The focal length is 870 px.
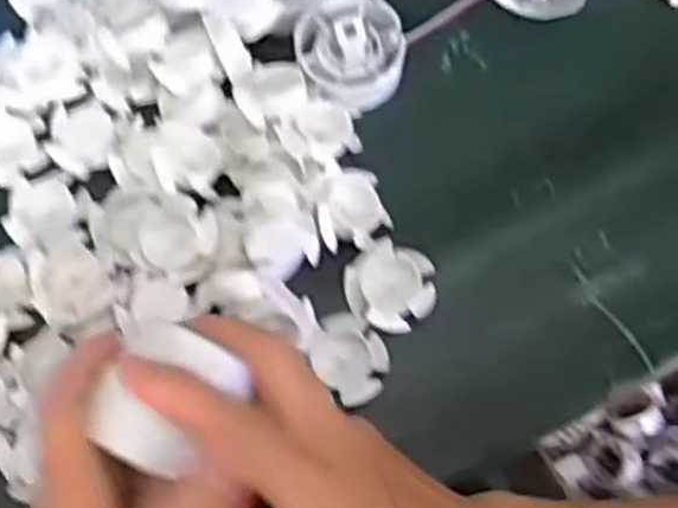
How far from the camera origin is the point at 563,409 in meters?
0.396

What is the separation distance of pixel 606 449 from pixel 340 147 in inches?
25.34

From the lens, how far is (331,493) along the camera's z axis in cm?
29.1

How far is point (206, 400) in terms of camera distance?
29.0cm

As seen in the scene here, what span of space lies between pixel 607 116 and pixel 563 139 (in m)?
0.030

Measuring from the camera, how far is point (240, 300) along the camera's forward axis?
38.5 cm

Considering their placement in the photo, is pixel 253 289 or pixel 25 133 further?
pixel 25 133

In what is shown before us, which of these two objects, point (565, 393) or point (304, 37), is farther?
point (304, 37)

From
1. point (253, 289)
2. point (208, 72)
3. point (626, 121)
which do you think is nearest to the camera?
point (253, 289)

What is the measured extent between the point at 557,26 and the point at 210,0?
0.678ft

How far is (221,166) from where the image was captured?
0.418 m

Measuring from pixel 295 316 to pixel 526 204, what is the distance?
13.0 cm

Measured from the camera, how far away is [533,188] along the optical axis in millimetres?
433

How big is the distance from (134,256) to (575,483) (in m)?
0.696

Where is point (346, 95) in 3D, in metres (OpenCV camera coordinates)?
(0.004, -0.079, 0.433)

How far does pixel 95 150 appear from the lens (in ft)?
1.402

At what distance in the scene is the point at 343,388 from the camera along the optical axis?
40.0cm

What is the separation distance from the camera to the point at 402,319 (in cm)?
40.5

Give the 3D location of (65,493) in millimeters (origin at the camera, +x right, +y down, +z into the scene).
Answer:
(-87, 76, 274)

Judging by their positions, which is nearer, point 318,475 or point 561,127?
point 318,475

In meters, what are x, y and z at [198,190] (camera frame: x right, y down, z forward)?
(-0.067, -0.030, 0.413)

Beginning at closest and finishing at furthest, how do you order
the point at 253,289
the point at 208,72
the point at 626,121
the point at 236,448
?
1. the point at 236,448
2. the point at 253,289
3. the point at 208,72
4. the point at 626,121

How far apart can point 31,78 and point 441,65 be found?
209 mm
